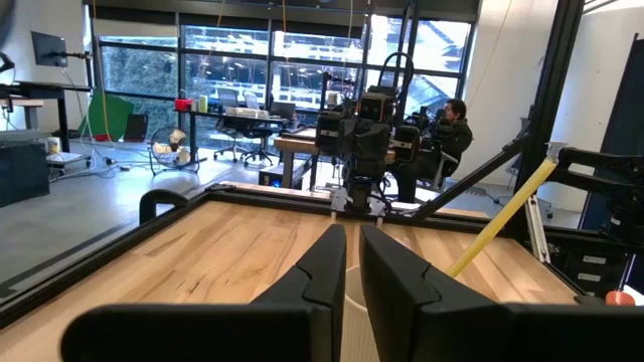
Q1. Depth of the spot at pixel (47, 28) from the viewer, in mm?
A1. ~3758 millimetres

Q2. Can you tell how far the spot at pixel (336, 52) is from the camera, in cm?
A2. ~426.3 centimetres

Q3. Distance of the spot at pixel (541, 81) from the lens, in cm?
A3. ~66.6 centimetres

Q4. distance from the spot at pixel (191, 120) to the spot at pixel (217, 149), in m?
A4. ~0.513 metres

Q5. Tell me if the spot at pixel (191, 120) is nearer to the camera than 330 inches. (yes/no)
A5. yes

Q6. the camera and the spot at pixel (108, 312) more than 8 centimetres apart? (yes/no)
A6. no

